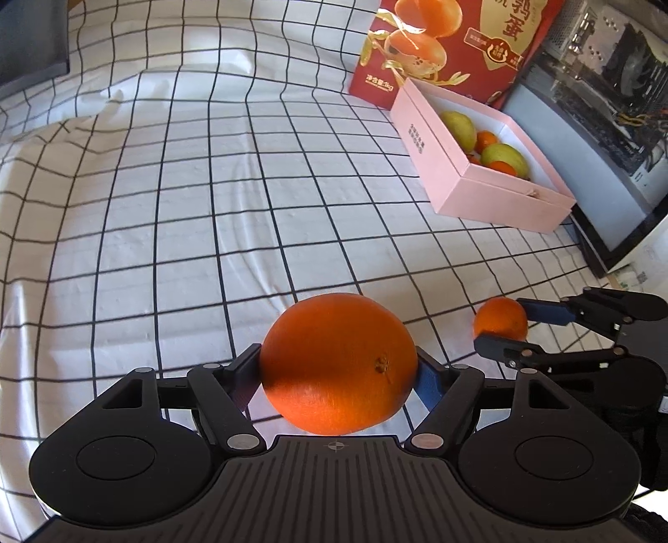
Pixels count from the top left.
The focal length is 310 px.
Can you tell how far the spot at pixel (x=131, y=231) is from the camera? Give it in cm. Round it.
It's roughly 20cm from the lens.
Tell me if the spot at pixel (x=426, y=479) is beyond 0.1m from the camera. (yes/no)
No.
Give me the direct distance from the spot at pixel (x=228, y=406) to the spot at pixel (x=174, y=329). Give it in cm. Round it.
Approximately 12cm.
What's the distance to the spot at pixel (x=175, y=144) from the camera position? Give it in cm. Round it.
I'd say 27cm.
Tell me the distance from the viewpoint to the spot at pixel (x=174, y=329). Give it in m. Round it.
That's 0.18m.
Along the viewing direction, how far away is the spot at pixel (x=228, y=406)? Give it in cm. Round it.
The spot at pixel (x=228, y=406) sits about 7cm away.
